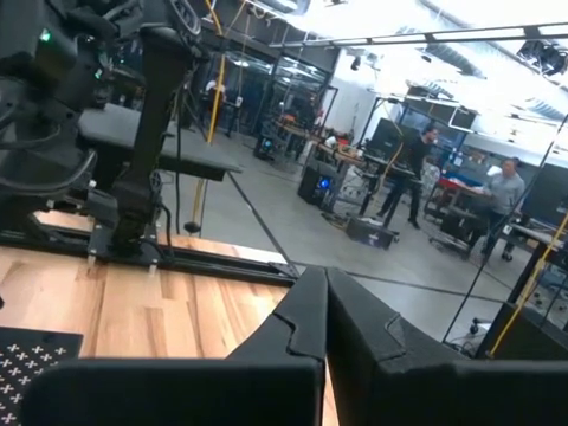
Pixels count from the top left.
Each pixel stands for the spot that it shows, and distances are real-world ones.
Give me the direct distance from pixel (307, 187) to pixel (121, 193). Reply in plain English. Looks like 4.71 m.
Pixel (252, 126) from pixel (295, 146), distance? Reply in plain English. 0.69 m
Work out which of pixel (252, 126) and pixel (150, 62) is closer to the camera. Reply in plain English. The nearer one is pixel (150, 62).
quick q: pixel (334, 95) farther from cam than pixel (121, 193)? Yes.
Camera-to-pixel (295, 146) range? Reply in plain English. Maybe 5.67 m.
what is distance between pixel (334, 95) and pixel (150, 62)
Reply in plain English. They're about 5.10 m apart.
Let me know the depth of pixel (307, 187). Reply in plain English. Somewhere near 5.35 m.
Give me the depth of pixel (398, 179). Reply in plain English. About 4.86 m from the camera.
